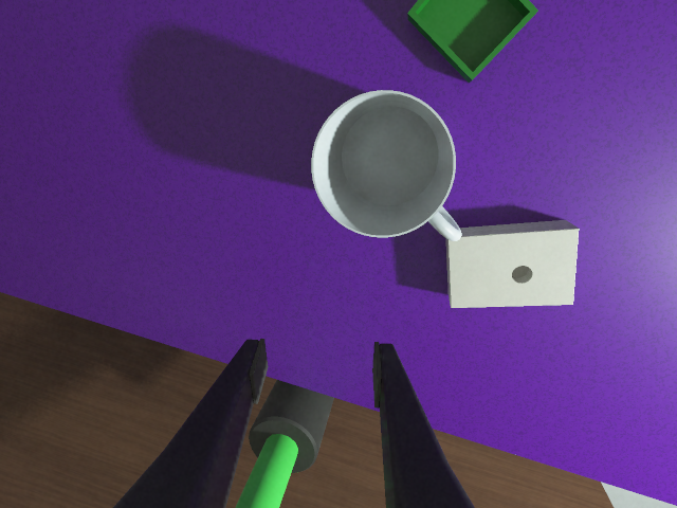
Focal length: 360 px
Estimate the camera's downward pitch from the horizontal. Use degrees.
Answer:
67°
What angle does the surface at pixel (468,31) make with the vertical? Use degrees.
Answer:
90°
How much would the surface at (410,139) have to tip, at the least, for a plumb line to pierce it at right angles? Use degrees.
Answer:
0°
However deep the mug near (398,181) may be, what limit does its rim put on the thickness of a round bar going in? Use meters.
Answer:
0.095 m
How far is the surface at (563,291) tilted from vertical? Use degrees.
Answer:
90°
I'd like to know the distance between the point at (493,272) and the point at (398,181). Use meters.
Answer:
0.116 m
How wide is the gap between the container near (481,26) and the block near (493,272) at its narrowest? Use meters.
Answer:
0.122 m
